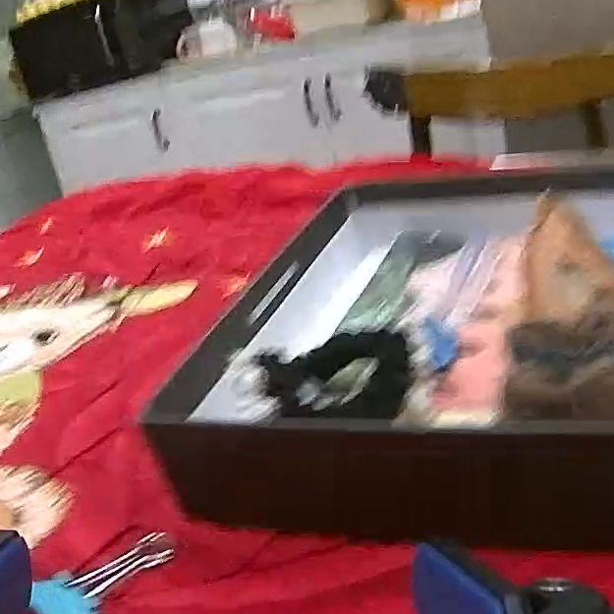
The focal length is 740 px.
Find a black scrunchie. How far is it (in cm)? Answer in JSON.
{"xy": [386, 387], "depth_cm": 24.0}
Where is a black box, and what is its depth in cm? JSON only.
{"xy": [588, 472], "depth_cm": 16.6}
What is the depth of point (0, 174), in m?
2.198
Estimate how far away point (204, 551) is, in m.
0.232
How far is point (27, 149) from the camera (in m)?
2.278
